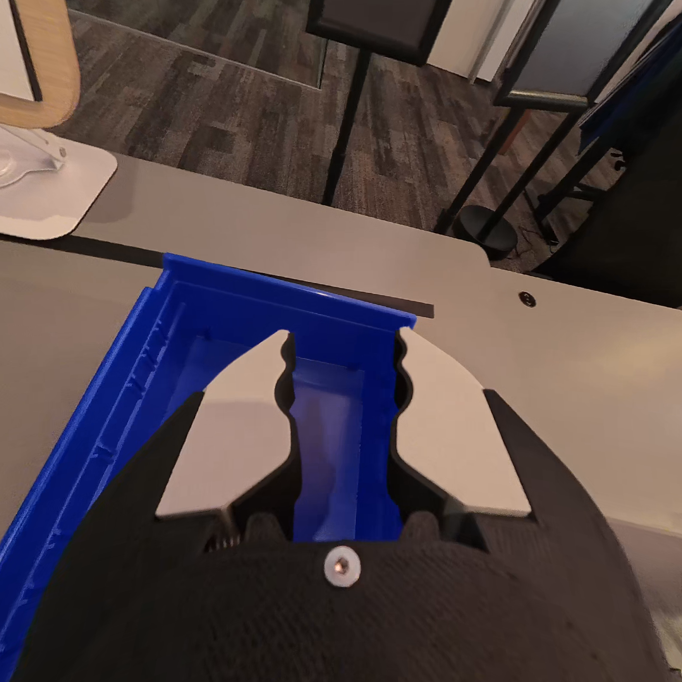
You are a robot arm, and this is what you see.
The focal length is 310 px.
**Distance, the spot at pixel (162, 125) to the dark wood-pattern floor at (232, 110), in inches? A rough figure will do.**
Roughly 17in in a straight line.

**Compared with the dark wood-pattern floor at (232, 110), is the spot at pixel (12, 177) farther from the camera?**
No.

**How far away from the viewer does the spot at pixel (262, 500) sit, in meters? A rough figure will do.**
Roughly 0.07m.

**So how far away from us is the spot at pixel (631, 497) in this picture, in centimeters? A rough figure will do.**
It's 40cm away.

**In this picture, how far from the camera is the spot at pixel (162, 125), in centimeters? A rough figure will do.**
Maybe 162cm.

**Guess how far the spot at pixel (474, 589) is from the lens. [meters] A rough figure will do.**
Somewhere near 0.05m.

